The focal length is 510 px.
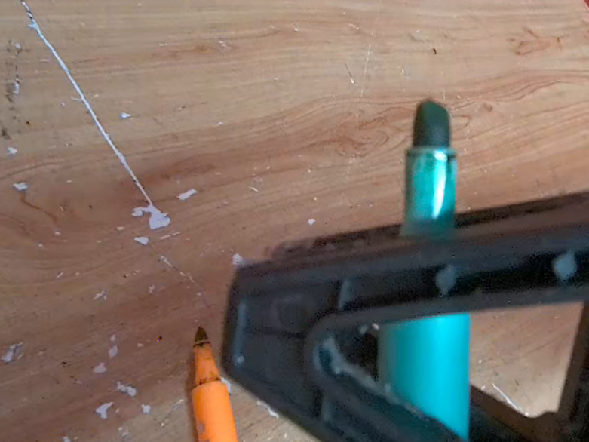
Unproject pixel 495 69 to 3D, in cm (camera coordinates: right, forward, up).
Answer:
(18.2, 44.3, 12.8)

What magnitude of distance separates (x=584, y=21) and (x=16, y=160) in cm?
56.0

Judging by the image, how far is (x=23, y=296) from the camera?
0.250 metres

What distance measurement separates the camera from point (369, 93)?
0.376m

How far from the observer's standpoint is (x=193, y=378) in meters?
0.249

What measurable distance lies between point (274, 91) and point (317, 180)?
0.065 metres

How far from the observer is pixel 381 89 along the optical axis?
1.253 ft

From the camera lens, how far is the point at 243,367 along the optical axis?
0.266 ft

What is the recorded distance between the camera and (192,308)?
0.872ft

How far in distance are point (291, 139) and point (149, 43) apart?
0.313 feet

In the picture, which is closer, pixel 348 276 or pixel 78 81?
pixel 348 276

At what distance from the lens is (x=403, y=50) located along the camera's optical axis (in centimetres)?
41.3

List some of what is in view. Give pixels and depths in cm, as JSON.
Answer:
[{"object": "green pen", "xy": [422, 376], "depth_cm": 7.5}]

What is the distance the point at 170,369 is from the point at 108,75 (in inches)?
6.29

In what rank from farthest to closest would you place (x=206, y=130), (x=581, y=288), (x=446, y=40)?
(x=446, y=40)
(x=206, y=130)
(x=581, y=288)

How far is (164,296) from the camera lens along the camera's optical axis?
0.265 m

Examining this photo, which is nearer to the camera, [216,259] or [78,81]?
[216,259]

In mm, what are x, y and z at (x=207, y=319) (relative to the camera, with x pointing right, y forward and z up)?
(-40, 265, -46)
